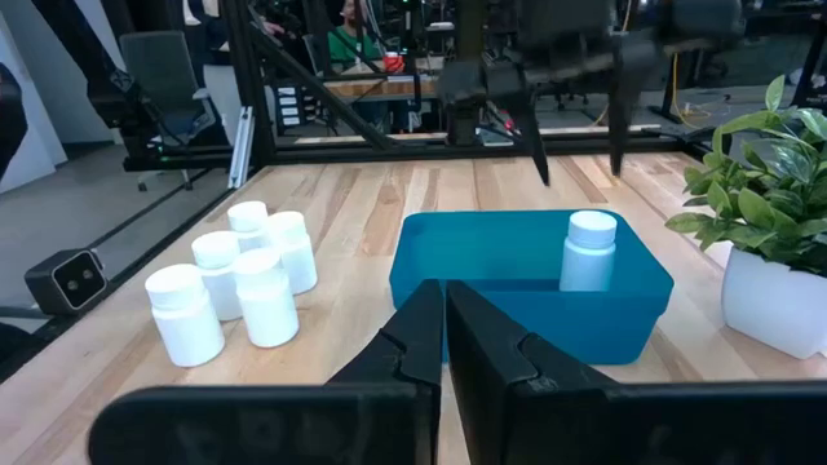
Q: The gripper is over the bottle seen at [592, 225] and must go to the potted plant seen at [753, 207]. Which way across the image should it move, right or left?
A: right
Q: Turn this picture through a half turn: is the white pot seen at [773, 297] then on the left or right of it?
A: left
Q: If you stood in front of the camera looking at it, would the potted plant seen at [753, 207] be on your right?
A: no
